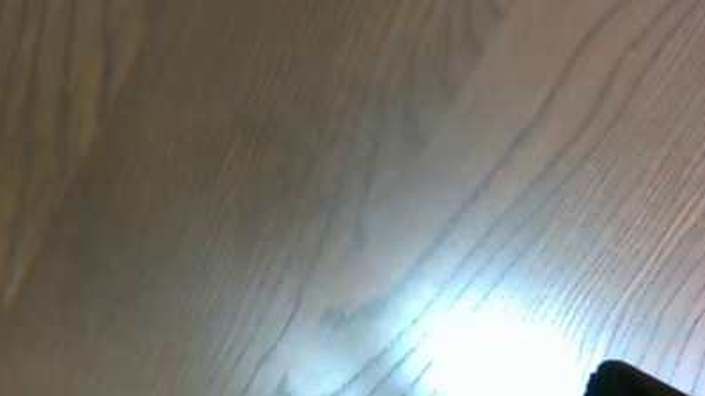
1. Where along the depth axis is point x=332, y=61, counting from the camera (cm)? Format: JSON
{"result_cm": 34.7}
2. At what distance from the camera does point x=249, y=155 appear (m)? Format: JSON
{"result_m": 0.350}
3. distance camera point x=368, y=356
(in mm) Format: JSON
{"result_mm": 388}
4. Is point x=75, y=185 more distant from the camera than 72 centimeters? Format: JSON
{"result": false}
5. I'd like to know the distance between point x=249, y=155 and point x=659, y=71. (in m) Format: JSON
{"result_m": 0.255}
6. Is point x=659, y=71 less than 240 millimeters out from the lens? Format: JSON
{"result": false}
